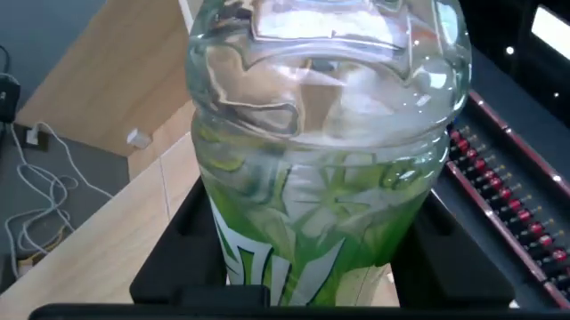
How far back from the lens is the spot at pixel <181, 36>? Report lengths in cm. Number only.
113
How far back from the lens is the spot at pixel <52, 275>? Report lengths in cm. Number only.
60
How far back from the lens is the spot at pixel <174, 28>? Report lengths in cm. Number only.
111
